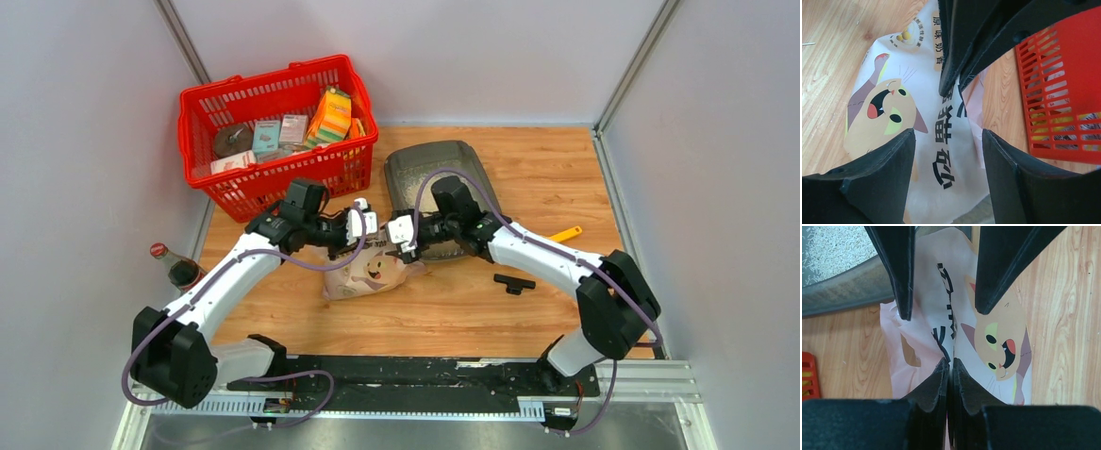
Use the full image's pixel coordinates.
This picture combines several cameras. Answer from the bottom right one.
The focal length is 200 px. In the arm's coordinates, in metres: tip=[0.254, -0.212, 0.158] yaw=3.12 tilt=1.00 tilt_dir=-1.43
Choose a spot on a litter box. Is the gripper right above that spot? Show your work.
Litter box: at (815, 294)
Going straight down, the gripper lands at: (975, 360)
Error right in the picture ~ -0.187 m
Error up in the picture ~ 0.079 m
Picture right, in the arm's axes = (cos(yaw), sin(yaw)) = (cos(3.12), sin(3.12)) = (-1.000, 0.022)
Picture up, in the arm's axes = (-sin(yaw), cos(yaw)) = (-0.022, -1.000)
Move = error right * picture right + error up * picture up = -0.187 * (-1.000, 0.022) + 0.079 * (-0.022, -1.000) = (0.185, -0.083) m
Target = tip + move = (0.254, -0.212) + (0.185, -0.083) = (0.439, -0.295) m
Distance to move = sqrt(0.185**2 + (-0.083)**2) = 0.203 m
Lined up (within 0.02 m)? 0.203 >= 0.02, so no
